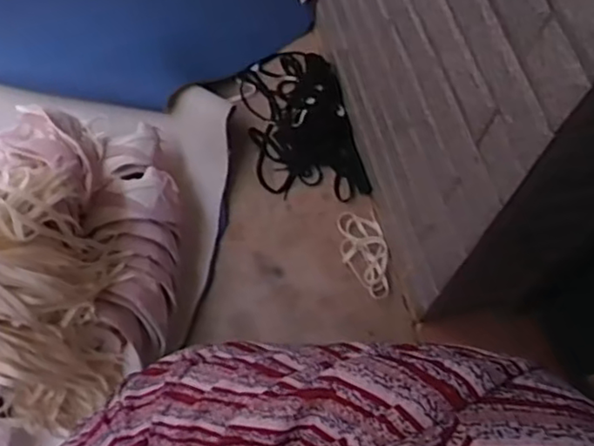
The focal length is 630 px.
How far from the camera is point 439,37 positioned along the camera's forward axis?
0.698 m

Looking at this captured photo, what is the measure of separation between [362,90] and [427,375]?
0.846 meters

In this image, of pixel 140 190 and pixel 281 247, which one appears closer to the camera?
pixel 140 190

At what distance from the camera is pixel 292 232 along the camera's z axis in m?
1.086

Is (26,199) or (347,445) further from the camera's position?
(26,199)

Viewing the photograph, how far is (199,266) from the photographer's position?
1.045 meters

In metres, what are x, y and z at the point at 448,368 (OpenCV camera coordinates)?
(0.058, 0.055, 0.239)

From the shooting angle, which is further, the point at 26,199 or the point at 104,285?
the point at 104,285

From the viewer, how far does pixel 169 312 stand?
950 millimetres

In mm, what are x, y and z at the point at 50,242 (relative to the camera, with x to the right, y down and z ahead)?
(-306, 24, 783)

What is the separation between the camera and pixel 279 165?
3.780ft

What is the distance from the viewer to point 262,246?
42.37 inches

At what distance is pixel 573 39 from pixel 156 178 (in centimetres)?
66.8

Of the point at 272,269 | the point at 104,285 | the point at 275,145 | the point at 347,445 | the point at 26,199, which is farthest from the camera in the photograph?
the point at 275,145

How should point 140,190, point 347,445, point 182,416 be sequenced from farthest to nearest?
point 140,190 > point 182,416 > point 347,445

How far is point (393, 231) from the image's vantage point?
102.9 centimetres

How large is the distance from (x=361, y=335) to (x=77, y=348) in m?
0.436

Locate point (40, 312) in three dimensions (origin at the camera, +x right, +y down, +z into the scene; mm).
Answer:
(-299, 104, 736)

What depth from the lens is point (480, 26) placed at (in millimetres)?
602

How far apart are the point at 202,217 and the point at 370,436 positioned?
2.872 ft

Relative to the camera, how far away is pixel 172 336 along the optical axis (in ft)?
3.262

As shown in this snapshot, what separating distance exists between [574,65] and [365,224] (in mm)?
640

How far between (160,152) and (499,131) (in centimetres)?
65.6
